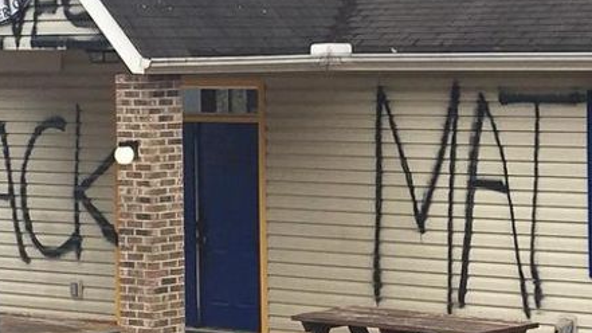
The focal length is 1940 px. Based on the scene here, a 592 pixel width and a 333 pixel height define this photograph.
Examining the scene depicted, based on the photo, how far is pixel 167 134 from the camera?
46.3 feet

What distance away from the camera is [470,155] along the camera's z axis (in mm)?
15287

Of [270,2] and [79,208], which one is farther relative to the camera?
[79,208]

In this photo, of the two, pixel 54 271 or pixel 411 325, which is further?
pixel 54 271

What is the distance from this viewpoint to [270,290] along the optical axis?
55.0 ft

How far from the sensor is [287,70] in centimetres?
1518

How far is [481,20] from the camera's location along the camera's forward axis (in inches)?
595

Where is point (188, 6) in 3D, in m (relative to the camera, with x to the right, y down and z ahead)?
(-0.80, -1.20, 14.51)

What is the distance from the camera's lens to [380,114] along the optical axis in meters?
15.8

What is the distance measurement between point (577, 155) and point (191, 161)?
13.1ft

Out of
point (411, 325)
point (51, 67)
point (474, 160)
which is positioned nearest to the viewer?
point (411, 325)

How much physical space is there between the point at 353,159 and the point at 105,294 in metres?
3.46

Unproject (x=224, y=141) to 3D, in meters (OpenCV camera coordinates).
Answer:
(-0.62, -0.22, 16.96)

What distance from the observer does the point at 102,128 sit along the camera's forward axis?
59.1 ft

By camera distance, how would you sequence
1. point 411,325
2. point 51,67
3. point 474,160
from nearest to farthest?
point 411,325 < point 474,160 < point 51,67

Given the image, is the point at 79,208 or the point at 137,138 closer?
the point at 137,138

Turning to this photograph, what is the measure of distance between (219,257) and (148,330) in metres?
3.10

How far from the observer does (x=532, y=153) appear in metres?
14.9

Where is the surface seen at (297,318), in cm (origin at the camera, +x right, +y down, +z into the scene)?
(1, 104, 1328)

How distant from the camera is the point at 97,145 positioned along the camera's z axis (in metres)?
18.1

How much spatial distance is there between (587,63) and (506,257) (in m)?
1.92

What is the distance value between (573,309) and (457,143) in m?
1.65

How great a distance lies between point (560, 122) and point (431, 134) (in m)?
1.21
